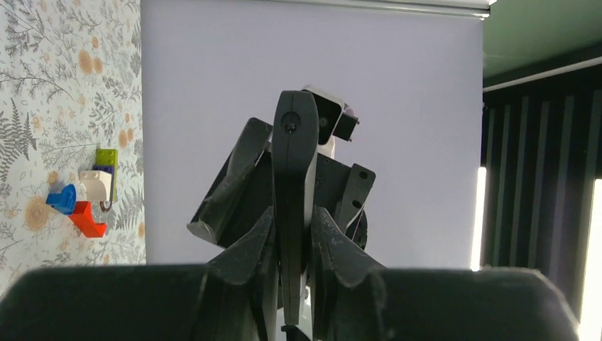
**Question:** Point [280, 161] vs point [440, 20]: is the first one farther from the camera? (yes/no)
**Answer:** no

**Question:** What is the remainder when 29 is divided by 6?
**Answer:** The remainder is 5, because 6 times 4 is 24.

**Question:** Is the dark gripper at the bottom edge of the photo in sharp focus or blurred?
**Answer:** The gripper at the bottom edge looks blurred.

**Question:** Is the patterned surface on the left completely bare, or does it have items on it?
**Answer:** It has small colourful items on it

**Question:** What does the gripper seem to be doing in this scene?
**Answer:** Handling a long black object

